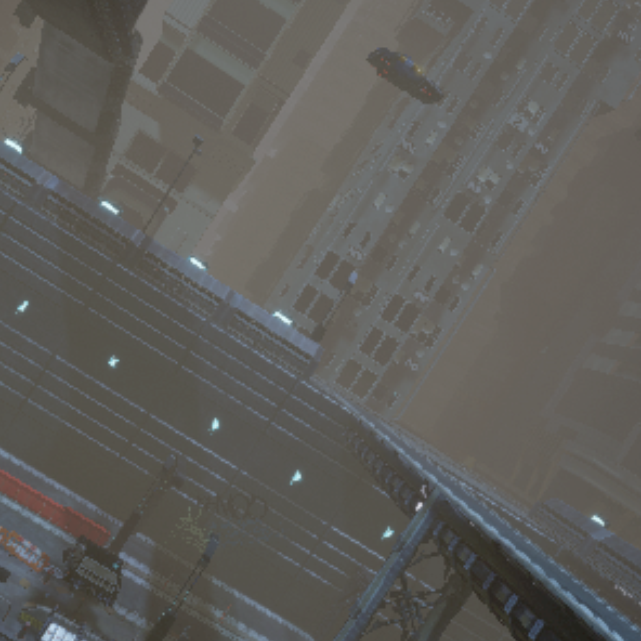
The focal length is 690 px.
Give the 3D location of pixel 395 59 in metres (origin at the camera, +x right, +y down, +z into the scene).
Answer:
(3.67, -13.81, 37.32)

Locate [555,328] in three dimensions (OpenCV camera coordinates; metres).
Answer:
(21.54, 0.64, 69.84)

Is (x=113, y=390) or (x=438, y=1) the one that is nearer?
(x=113, y=390)

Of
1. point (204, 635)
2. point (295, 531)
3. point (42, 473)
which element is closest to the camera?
point (204, 635)

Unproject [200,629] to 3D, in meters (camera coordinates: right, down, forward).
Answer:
(-5.76, 14.32, 32.01)

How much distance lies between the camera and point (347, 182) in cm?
6176

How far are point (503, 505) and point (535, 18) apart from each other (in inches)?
1462

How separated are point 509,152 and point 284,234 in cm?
2273

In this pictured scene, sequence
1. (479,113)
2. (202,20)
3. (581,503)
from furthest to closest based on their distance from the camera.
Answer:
(581,503) → (479,113) → (202,20)

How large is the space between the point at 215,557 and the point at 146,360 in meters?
11.8

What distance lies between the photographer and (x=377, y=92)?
69.1m

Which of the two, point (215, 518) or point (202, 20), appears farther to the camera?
point (202, 20)

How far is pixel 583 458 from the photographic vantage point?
58635mm

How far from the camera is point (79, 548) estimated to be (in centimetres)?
2719

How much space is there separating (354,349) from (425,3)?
100 ft

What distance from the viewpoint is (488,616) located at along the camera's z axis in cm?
4220

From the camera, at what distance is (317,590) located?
131 ft

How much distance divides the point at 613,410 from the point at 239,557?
118ft

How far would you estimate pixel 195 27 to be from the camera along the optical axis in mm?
51691

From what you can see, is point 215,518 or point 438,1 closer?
point 215,518

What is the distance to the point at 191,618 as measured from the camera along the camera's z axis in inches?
1277

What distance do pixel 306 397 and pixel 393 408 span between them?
61.8ft

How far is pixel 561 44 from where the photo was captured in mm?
55072
